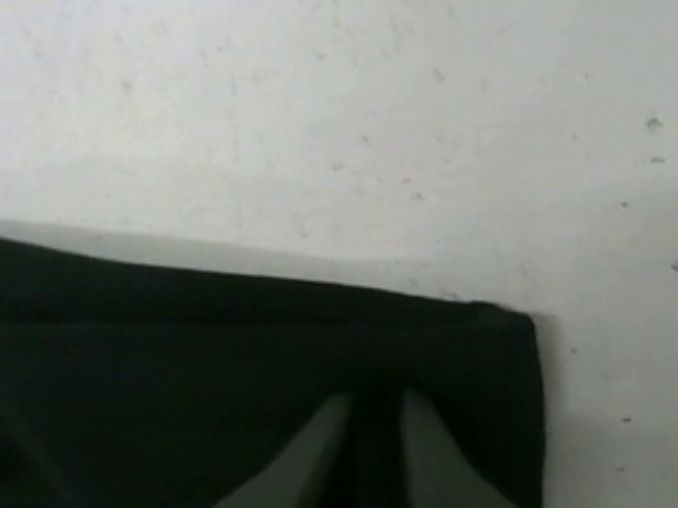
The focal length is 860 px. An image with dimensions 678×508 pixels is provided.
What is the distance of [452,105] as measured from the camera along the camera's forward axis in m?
0.156

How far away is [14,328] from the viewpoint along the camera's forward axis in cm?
21.8

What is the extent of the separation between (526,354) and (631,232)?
2.7cm

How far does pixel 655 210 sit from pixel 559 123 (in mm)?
22

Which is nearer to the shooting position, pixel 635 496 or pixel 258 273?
pixel 635 496

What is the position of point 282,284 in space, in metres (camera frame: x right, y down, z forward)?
(-0.012, 0.007, 0.183)

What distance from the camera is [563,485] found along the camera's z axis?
14.9 centimetres

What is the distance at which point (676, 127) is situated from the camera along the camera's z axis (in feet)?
0.424

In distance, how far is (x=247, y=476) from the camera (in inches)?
7.42

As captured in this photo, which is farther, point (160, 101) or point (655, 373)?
point (160, 101)

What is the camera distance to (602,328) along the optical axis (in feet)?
0.462

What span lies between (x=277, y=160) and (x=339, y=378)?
1.99 inches

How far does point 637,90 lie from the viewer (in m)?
0.133

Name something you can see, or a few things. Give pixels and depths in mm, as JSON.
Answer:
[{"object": "dark fabric", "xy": [144, 380], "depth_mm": 193}]

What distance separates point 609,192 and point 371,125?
2.01 inches

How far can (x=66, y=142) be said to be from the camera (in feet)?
0.782

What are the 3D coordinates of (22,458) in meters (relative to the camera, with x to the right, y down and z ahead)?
(-0.087, 0.057, 0.242)
